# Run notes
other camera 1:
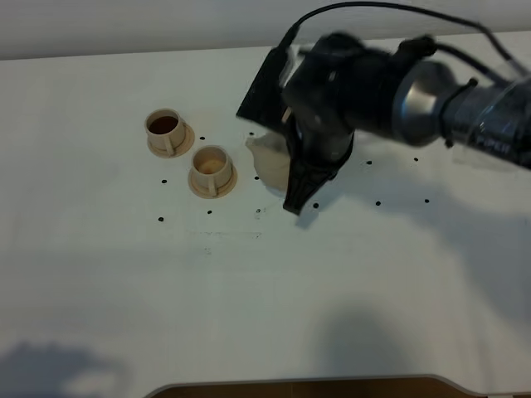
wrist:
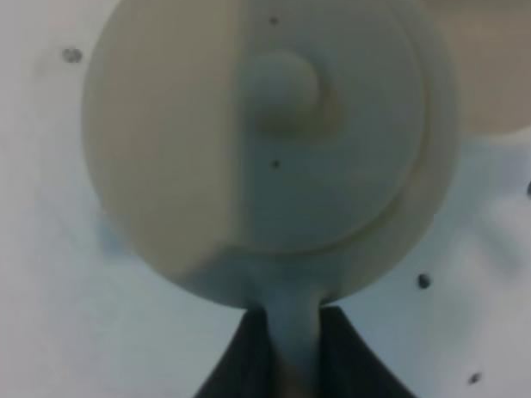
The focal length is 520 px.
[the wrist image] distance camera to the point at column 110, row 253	0.216 metres
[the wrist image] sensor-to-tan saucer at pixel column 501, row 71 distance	0.244 metres
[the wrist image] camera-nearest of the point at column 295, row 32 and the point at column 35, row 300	the point at column 295, row 32
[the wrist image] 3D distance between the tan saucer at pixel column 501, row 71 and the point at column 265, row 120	0.137 metres
